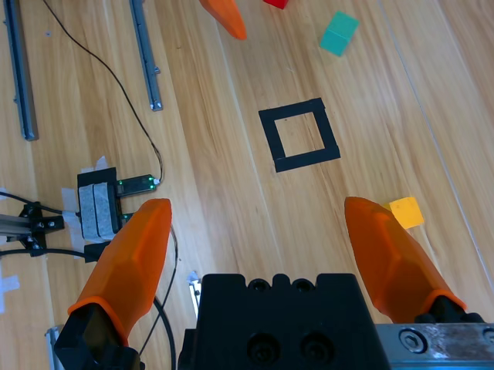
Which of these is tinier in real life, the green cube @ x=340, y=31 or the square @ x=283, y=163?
The green cube

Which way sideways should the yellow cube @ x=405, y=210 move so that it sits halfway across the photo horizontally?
Left

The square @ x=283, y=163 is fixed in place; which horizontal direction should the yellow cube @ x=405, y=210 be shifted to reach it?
Left

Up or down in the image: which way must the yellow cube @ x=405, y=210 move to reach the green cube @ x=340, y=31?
Up

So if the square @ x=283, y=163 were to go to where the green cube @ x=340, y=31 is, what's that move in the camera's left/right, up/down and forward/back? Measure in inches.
3.5 inches right, 8.0 inches up, 0.1 inches forward

